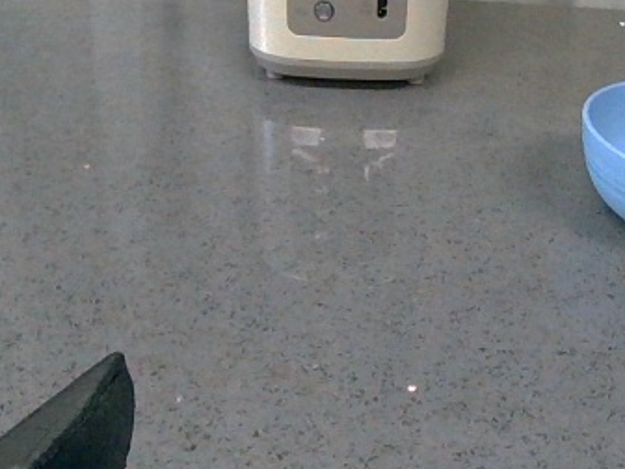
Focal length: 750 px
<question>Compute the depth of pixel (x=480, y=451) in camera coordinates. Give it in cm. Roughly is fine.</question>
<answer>28 cm</answer>
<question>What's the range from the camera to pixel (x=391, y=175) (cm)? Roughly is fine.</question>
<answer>45 cm</answer>
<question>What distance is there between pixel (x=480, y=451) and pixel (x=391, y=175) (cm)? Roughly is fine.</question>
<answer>21 cm</answer>
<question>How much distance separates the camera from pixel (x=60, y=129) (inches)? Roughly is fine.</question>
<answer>20 in</answer>
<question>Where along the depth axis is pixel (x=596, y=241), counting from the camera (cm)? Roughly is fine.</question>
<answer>39 cm</answer>
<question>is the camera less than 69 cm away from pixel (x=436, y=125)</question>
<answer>Yep</answer>
